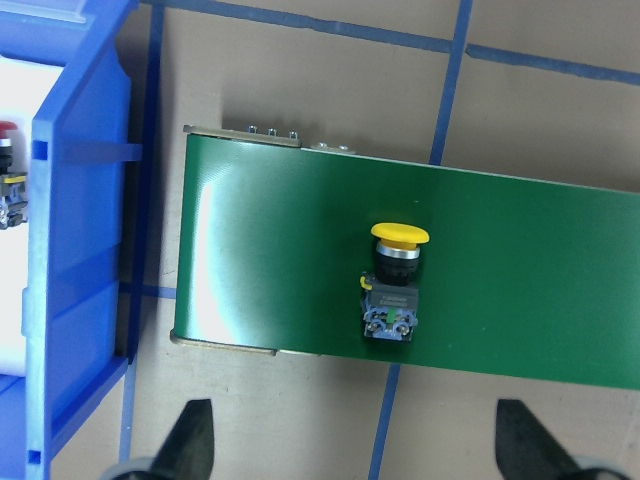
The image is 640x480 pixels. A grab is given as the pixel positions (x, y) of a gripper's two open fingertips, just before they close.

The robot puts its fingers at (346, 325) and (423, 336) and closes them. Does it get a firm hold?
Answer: Yes

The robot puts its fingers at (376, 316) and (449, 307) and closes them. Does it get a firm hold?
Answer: No

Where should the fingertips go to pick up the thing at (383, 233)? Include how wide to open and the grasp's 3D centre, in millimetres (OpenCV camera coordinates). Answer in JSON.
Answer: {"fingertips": [[346, 275], [429, 286]], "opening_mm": 61, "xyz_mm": [48, 28, 336]}

